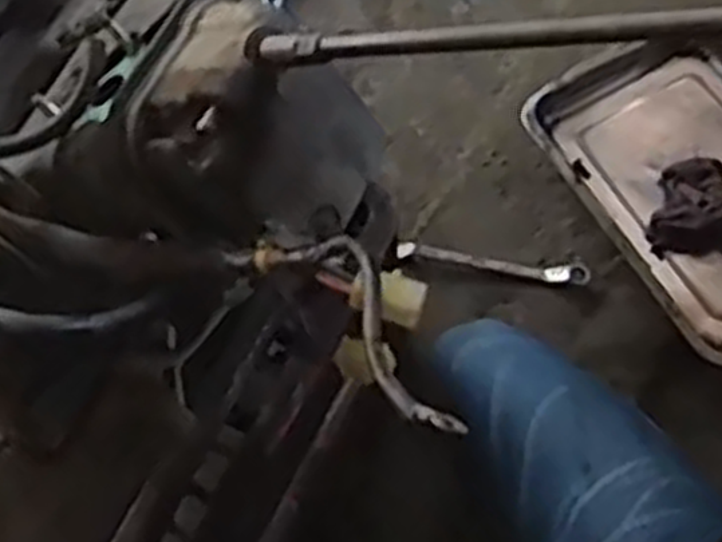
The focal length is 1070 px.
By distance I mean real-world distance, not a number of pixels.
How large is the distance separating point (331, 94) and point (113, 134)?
0.349 ft

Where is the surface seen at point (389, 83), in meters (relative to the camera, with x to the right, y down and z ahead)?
(0.031, -0.209, 1.180)

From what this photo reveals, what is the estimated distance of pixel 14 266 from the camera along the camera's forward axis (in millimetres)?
495

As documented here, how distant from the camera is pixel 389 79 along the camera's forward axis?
46.56 inches

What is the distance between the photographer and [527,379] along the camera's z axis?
0.887m

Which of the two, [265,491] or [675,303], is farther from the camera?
[675,303]

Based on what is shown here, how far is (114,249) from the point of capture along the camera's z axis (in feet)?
1.663

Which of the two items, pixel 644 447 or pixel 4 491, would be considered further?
pixel 644 447

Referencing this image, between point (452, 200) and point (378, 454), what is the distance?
0.288 metres

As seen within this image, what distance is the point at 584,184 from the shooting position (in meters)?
1.106

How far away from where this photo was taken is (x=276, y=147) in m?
0.500

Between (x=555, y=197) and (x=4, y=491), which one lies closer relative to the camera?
(x=4, y=491)

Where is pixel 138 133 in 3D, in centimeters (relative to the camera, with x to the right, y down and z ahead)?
(-10.3, -6.4, 49.6)

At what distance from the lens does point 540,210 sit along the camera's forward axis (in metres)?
1.117

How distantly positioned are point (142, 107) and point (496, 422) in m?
0.461

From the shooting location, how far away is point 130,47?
0.528m

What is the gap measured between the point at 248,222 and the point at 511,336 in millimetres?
489

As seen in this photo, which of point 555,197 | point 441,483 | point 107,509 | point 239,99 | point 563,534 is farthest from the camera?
point 555,197

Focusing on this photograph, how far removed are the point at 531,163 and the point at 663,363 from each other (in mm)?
259

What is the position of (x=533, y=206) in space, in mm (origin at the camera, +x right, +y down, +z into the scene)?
(182, -68, 1122)

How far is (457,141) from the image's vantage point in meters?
1.163

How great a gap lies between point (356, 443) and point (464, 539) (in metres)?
0.129

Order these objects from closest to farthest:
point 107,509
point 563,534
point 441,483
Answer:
point 107,509 → point 563,534 → point 441,483
